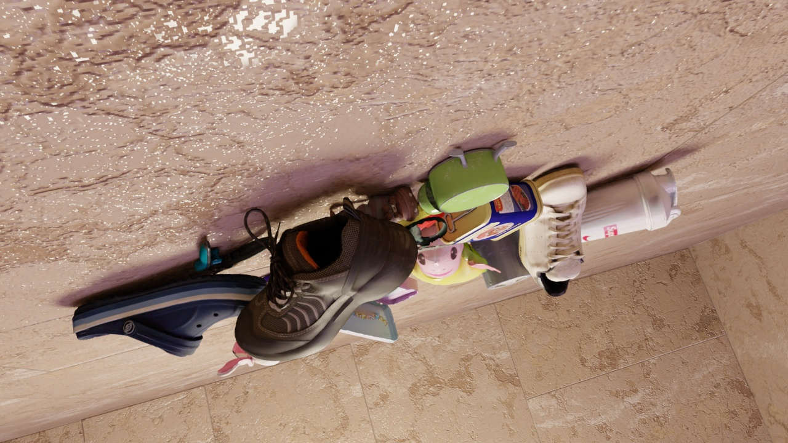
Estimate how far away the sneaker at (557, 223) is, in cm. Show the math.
Edge pixels: (560, 168), (553, 296)
True size across the line of sight ≈ 18.5 cm
Size in pixels = √((560 − 553)² + (296 − 168)²) = 128 px
Focal length ≈ 560 px
Depth = focal length × true size ÷ size in pixels = 560 × 18.5 ÷ 128 = 80.9 cm
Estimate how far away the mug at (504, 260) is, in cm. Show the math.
Edge pixels: (490, 240), (503, 287)
True size across the line of sight ≈ 8.4 cm
Size in pixels = √((503 − 490)² + (287 − 240)²) = 49 px
Depth = focal length × true size ÷ size in pixels = 560 × 8.4 ÷ 49 = 96.0 cm
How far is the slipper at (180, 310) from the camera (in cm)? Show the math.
Edge pixels: (73, 332), (265, 285)
True size across the line of sight ≈ 24.9 cm
Size in pixels = √((265 − 73)² + (332 − 285)²) = 198 px
Depth = focal length × true size ÷ size in pixels = 560 × 24.9 ÷ 198 = 70.4 cm
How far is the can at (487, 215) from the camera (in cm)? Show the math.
Edge pixels: (441, 239), (538, 196)
True size across the line of sight ≈ 14.1 cm
Size in pixels = √((538 − 441)² + (239 − 196)²) = 106 px
Depth = focal length × true size ÷ size in pixels = 560 × 14.1 ÷ 106 = 74.5 cm
